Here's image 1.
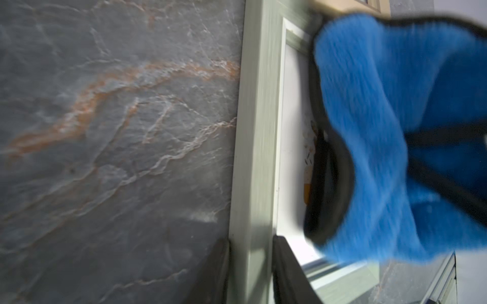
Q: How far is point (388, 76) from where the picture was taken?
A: About 10.5 centimeters
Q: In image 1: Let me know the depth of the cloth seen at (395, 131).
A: About 9.5 centimeters
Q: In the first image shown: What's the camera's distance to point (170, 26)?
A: About 8.0 centimeters
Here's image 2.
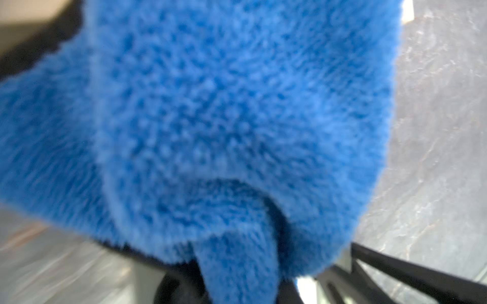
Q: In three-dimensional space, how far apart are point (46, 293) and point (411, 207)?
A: About 31.5 centimeters
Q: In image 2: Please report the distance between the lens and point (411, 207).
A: About 19.8 centimeters
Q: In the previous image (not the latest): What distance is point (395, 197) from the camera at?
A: About 9.5 centimeters
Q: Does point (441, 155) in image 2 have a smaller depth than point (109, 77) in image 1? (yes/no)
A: No
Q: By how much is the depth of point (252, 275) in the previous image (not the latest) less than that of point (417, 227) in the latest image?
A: 12.7 centimeters
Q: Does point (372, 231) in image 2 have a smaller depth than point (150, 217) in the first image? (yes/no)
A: No
